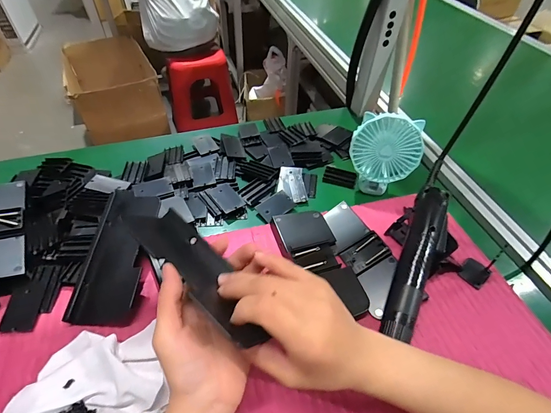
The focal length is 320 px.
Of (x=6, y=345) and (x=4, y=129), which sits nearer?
(x=6, y=345)

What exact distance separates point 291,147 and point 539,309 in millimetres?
424

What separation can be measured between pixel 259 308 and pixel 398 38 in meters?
0.552

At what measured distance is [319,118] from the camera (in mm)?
651

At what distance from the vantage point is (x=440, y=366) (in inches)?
11.02

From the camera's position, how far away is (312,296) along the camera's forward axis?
24.2 centimetres

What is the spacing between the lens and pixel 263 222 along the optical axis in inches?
18.64

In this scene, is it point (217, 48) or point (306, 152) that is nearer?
point (306, 152)

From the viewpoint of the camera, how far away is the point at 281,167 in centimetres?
53.9

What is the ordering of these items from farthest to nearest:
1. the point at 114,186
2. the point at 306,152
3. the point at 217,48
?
the point at 217,48
the point at 306,152
the point at 114,186

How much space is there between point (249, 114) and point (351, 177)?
1.425m

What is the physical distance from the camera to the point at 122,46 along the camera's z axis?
5.596 feet

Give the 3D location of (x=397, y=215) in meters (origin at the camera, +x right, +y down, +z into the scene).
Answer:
(0.183, 0.014, 0.475)

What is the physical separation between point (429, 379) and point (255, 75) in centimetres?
205.0

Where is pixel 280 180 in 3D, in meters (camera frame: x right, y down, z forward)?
(0.008, -0.043, 0.521)

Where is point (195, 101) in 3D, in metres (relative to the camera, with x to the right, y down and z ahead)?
(-0.517, -0.677, 2.037)

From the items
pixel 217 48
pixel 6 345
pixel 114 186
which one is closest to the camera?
pixel 6 345

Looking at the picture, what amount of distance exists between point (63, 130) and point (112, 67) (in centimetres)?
49.9

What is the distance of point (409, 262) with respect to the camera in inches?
14.52

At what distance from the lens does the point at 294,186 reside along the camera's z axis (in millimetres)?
509

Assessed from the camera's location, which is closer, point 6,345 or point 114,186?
point 6,345

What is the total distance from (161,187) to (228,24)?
2.079 meters

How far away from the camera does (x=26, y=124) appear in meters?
1.825
